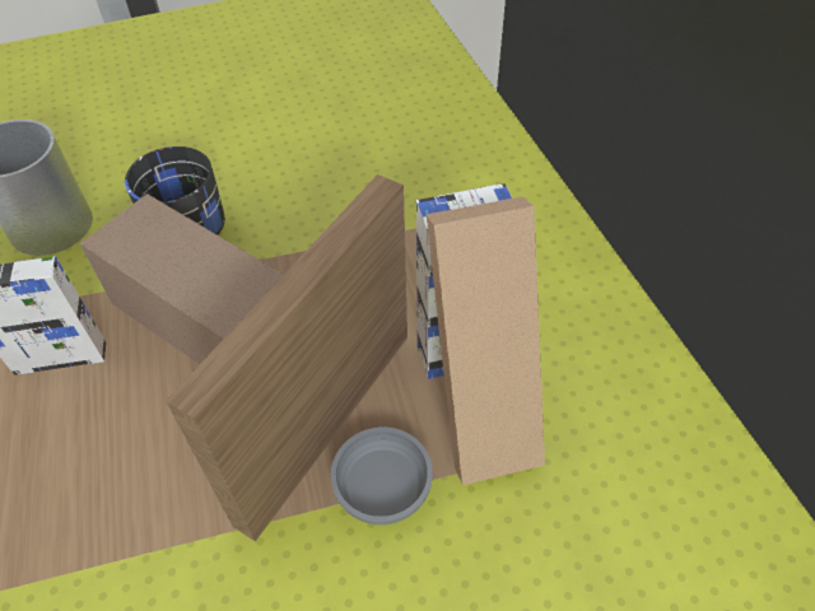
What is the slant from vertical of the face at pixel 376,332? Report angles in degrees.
0

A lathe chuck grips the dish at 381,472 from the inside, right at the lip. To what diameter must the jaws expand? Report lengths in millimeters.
70

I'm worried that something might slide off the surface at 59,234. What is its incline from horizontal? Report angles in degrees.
90

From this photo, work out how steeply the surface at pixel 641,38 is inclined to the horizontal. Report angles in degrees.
90

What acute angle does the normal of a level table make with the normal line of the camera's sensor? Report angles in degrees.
38

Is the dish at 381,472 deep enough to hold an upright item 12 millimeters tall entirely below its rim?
yes

